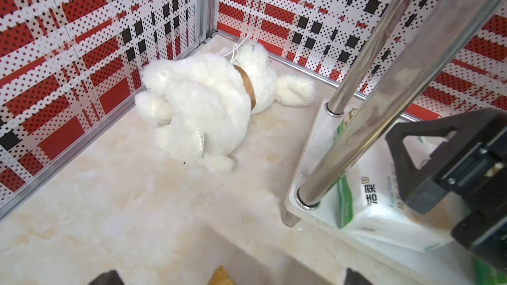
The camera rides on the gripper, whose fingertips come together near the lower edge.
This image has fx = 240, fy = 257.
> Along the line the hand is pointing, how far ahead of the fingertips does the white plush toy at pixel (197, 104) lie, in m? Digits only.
0.206
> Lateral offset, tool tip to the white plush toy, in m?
left: 0.034
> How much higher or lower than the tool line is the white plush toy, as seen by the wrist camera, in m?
up: 0.010
